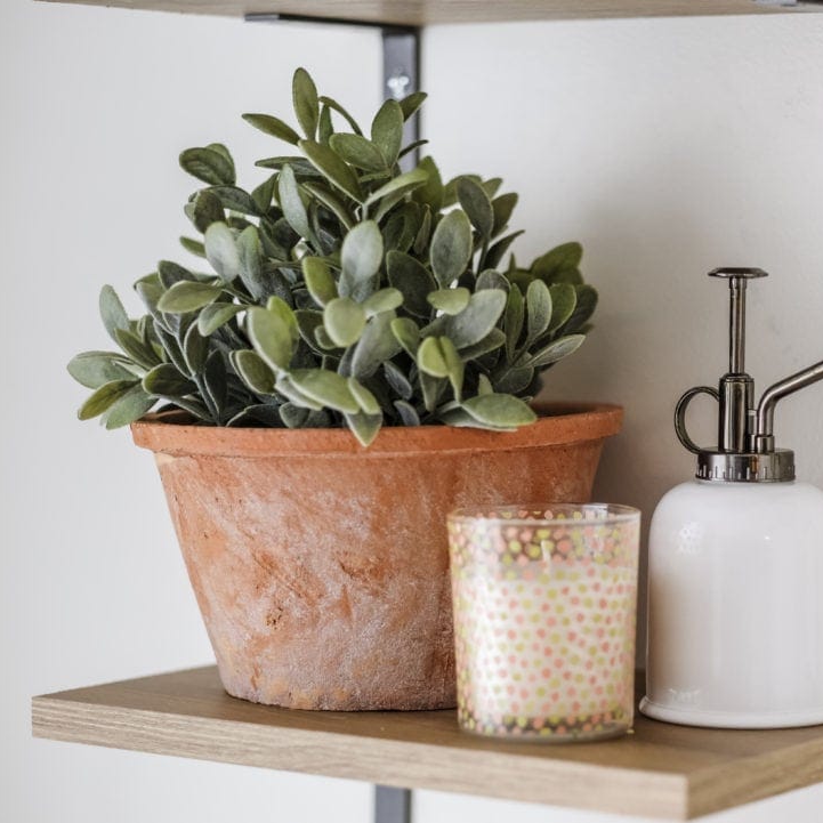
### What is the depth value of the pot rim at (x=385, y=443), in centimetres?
105.2 centimetres

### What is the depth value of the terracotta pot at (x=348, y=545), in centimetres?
106.9 centimetres

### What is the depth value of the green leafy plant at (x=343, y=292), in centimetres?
105.5 centimetres

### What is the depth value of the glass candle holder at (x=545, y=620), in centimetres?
101.0 centimetres

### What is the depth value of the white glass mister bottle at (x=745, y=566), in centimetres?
105.4 centimetres

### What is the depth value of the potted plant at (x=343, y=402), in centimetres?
102.2 centimetres

